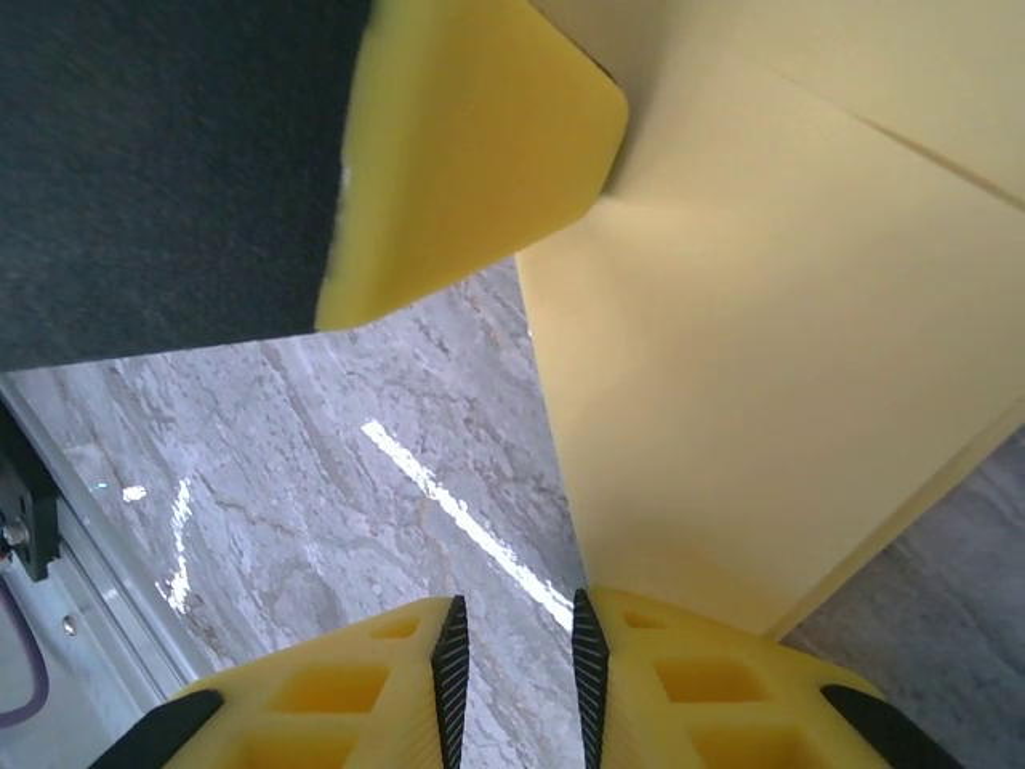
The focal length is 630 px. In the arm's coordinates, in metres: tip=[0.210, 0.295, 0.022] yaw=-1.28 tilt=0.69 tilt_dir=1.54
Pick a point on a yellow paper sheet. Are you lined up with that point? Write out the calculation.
Yellow paper sheet: at (777, 327)
Spot straight below the gripper: (562, 589)
Error right in the image ≈ 0.031 m
Error up in the image ≈ 0.045 m
Image right, in the arm's axes = (cos(yaw), sin(yaw)) = (cos(-1.28), sin(-1.28)) = (0.287, -0.958)
Image up, in the arm's axes = (-sin(yaw), cos(yaw)) = (0.958, 0.287)
Move = error right * image right + error up * image up = 0.031 * (0.287, -0.958) + 0.045 * (0.958, 0.287) = (0.052, -0.017) m
Goal = tip + move = (0.210, 0.295) + (0.052, -0.017) = (0.262, 0.278) m
Distance to move = sqrt(0.052^2 + (-0.017)^2) = 0.055 m
Lined up (within 0.02 m)? 0.055 >= 0.02, so no
